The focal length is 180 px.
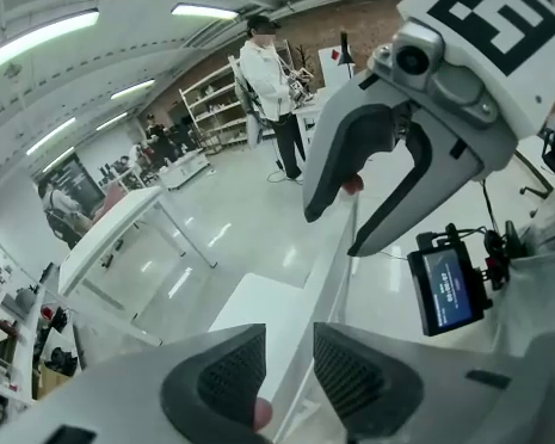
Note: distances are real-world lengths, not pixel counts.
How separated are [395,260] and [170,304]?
173.7 cm

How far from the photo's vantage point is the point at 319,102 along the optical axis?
1541 millimetres

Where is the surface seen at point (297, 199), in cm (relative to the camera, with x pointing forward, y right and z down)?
(183.9, 20.8, -22.9)

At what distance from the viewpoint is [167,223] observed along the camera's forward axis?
7.932ft

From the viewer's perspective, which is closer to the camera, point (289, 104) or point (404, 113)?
point (404, 113)

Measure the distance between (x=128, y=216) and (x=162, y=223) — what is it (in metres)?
1.850

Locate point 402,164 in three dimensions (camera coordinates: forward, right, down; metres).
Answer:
(1.720, 1.391, -0.671)

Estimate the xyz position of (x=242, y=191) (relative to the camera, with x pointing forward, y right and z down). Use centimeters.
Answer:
(237.1, -46.0, -40.7)

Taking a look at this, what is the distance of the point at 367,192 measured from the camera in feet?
5.009

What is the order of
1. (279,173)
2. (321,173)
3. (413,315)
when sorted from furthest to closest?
1. (279,173)
2. (413,315)
3. (321,173)

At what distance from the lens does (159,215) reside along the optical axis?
9.111 ft

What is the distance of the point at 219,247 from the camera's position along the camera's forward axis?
1643 millimetres

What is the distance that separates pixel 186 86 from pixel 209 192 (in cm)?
410.2

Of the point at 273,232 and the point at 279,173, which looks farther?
the point at 279,173

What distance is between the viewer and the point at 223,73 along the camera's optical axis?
140.56 inches

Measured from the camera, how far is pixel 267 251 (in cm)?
141.9

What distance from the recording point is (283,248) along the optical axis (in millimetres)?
1388

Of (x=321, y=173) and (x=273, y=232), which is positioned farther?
(x=273, y=232)

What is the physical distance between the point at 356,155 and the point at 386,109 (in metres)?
0.047

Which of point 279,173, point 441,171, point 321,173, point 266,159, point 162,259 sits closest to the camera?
point 441,171

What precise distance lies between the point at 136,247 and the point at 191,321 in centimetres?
185.7

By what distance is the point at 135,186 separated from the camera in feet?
15.940

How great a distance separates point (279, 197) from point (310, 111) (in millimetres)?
924
